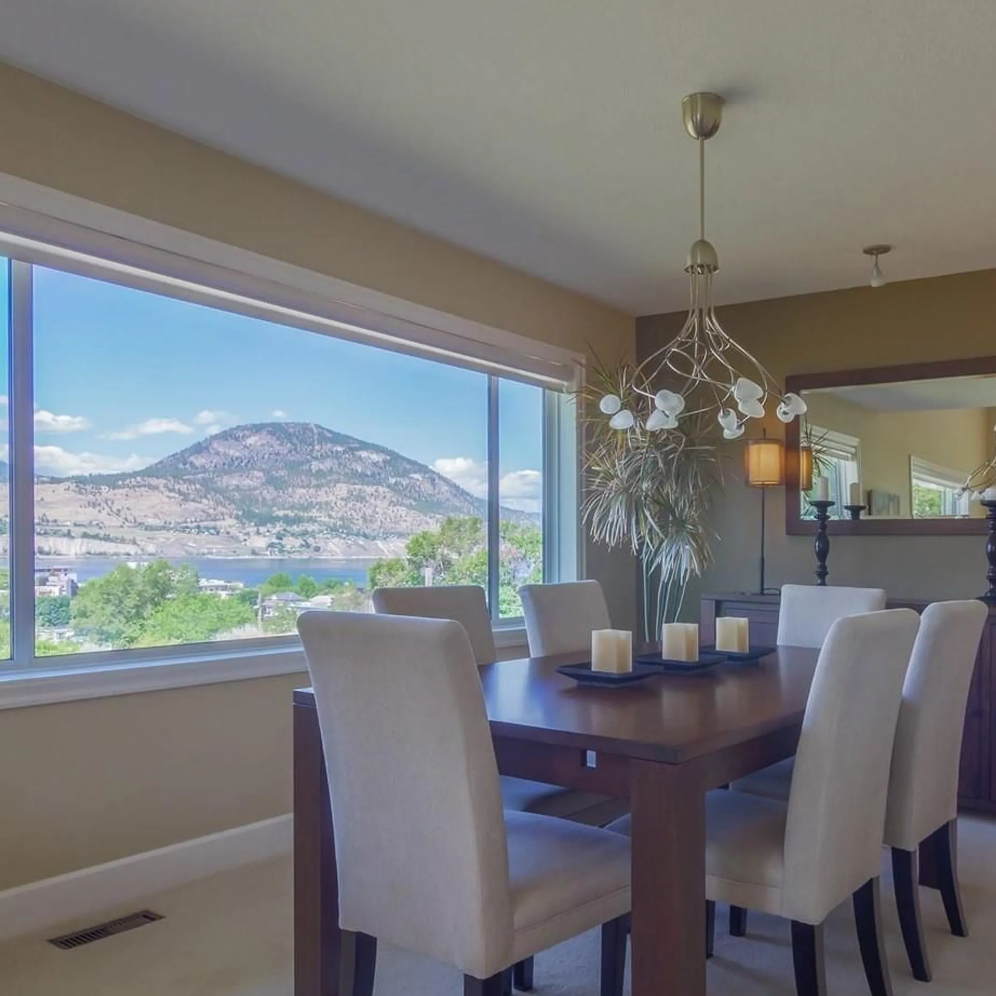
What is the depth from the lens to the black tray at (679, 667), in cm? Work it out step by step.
Edges: (636, 665), (726, 661)
Real size parallel to the image plane ≈ 25.0 cm
Apparent size = √((726 − 636)² + (665 − 661)²) = 90 px
Focal length ≈ 930 px
Depth = focal length × real size / apparent size = 930 × 25.0 / 90 = 258.3 cm
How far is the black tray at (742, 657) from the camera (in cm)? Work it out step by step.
Edges: (713, 655), (776, 649)
Real size parallel to the image plane ≈ 18.9 cm
Apparent size = √((776 − 713)² + (655 − 649)²) = 63 px
Depth = focal length × real size / apparent size = 930 × 18.9 / 63 = 279.0 cm
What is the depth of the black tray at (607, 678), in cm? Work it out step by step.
Edges: (556, 668), (658, 671)
Real size parallel to the image plane ≈ 25.9 cm
Apparent size = √((658 − 556)² + (671 − 668)²) = 102 px
Depth = focal length × real size / apparent size = 930 × 25.9 / 102 = 236.1 cm
